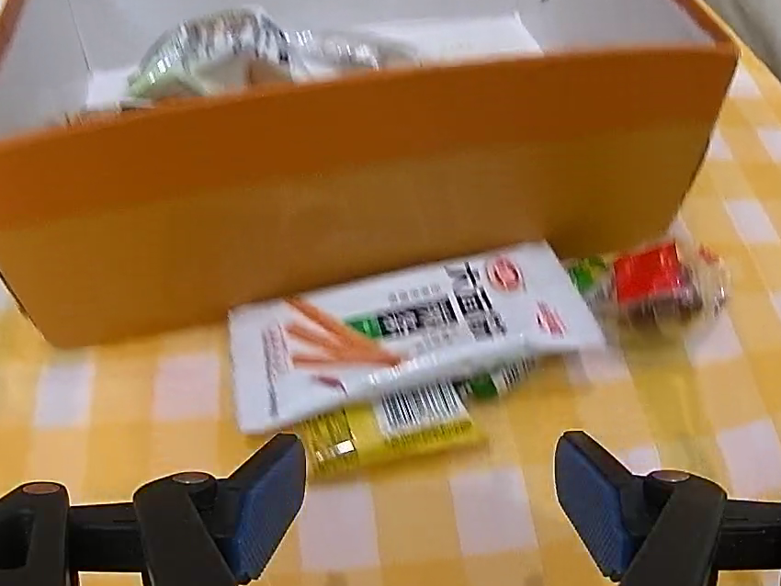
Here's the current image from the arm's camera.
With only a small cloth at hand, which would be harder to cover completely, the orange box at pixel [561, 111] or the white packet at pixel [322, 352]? the orange box
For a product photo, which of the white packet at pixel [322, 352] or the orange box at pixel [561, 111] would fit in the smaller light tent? the white packet
